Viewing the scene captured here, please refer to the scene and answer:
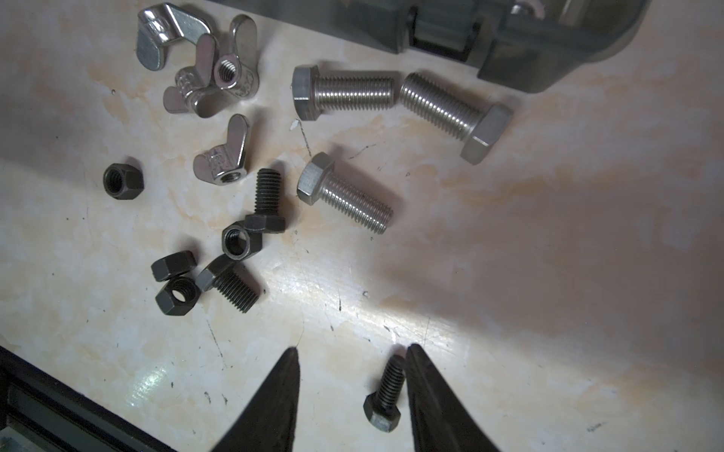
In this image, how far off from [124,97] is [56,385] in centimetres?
23.5

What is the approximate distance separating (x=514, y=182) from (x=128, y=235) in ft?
0.84

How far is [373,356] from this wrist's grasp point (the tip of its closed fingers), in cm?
6.1

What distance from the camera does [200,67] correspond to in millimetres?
149

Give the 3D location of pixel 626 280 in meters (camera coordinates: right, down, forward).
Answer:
(0.129, 0.027, 0.120)

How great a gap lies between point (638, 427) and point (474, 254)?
0.351 feet

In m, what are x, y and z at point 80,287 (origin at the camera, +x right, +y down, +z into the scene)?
(-0.220, 0.051, 0.203)

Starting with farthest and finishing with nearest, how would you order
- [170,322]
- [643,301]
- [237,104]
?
1. [170,322]
2. [237,104]
3. [643,301]

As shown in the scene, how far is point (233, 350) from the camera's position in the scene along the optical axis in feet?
0.56

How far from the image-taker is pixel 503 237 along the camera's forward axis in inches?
5.15

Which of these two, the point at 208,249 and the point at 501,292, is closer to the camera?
the point at 501,292

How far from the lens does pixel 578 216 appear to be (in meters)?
0.12

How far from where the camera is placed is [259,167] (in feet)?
0.52

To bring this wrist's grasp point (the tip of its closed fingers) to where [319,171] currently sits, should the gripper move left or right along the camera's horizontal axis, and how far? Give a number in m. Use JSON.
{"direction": "left", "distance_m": 0.018}

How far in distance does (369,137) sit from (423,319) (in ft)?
0.33

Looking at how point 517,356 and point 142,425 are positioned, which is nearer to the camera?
point 517,356

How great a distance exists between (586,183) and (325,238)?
0.14 meters

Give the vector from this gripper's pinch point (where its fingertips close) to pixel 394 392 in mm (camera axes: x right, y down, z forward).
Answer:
(21, 37, 43)

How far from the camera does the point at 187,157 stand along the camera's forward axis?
0.17 meters

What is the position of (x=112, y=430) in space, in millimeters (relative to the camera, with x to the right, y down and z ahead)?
(-194, 158, 203)

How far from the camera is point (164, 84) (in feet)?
0.57

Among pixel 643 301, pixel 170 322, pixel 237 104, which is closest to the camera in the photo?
pixel 643 301

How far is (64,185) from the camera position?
0.20 meters

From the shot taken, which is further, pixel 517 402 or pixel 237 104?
pixel 237 104

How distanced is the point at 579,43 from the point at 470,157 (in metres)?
0.05

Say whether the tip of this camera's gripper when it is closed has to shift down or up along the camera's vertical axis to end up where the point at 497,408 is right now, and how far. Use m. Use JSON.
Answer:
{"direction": "down", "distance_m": 0.044}

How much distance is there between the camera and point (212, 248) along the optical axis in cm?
17.1
